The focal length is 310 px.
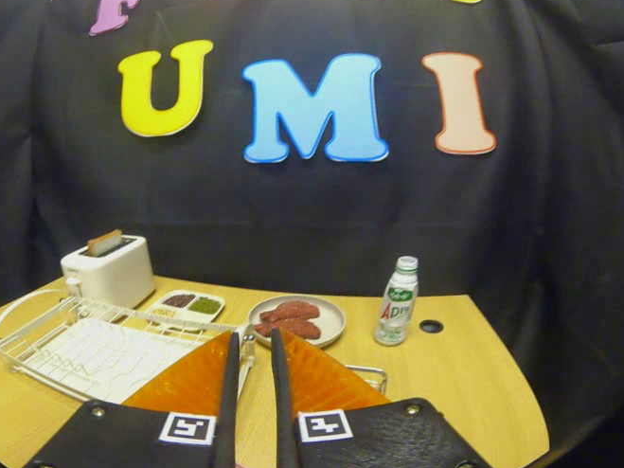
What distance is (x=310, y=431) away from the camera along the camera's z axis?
67mm

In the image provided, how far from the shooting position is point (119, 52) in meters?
0.647

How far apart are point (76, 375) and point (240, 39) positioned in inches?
36.64

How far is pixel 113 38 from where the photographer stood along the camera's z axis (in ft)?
2.071

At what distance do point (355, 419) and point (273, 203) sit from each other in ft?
2.300

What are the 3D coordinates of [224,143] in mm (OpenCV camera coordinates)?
(-212, -257, 716)

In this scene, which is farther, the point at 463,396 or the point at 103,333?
the point at 103,333

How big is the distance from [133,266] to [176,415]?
665 millimetres

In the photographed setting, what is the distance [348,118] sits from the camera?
67.7 centimetres

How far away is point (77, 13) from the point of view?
57.8 centimetres

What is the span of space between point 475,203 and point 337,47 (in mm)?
554

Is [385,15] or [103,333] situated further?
[385,15]

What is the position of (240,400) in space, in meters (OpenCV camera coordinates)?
(-0.093, 0.292, 0.399)

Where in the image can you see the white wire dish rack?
[98,351]

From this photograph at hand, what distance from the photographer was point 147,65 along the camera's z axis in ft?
2.155

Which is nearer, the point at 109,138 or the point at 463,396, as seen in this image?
the point at 463,396

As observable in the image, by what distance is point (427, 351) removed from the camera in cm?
53.6

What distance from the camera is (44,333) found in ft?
1.406
